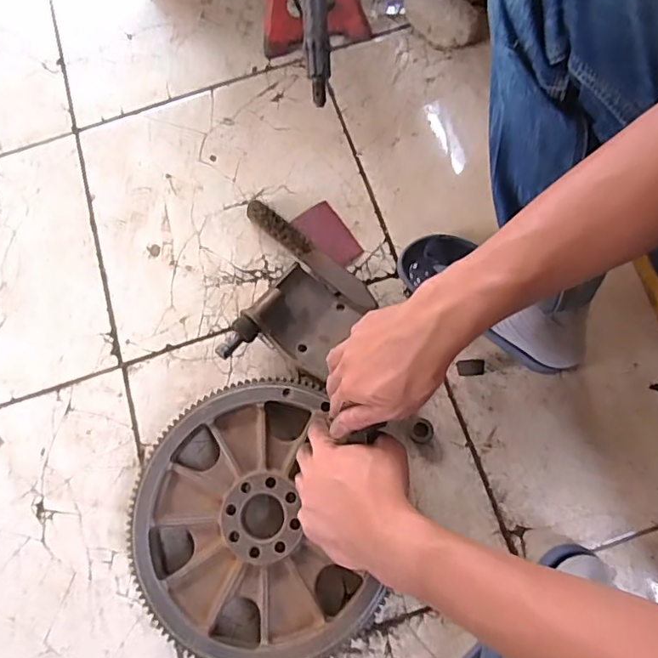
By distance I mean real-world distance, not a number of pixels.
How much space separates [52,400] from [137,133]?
425 millimetres

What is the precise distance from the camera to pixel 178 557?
664mm

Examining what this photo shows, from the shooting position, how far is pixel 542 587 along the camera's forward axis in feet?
0.948

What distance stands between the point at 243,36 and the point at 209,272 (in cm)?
42.3

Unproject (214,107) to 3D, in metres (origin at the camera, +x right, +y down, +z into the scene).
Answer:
(-0.179, -0.352, 0.836)

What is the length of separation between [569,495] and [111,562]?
1.860ft

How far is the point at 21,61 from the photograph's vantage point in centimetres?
89.3

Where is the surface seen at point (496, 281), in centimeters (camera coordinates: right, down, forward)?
(10.8, -3.1, 33.0)

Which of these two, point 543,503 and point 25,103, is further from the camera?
point 25,103

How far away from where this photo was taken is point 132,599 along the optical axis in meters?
0.645

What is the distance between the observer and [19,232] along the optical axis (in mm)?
805

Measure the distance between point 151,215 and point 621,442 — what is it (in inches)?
28.27

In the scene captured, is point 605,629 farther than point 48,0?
No

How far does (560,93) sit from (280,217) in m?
0.438

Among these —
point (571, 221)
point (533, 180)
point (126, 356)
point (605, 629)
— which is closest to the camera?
point (605, 629)

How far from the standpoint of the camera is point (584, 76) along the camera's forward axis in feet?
1.149

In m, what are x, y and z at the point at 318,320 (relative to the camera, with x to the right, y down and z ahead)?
(-0.013, -0.012, 0.710)

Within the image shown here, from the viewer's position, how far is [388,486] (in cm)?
37.6

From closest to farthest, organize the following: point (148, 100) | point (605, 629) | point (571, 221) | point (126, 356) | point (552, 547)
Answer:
point (605, 629)
point (571, 221)
point (552, 547)
point (126, 356)
point (148, 100)

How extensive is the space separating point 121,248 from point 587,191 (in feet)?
2.188

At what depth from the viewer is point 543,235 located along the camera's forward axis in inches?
12.44

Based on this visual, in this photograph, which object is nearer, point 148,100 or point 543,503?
point 543,503

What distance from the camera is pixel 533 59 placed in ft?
1.220
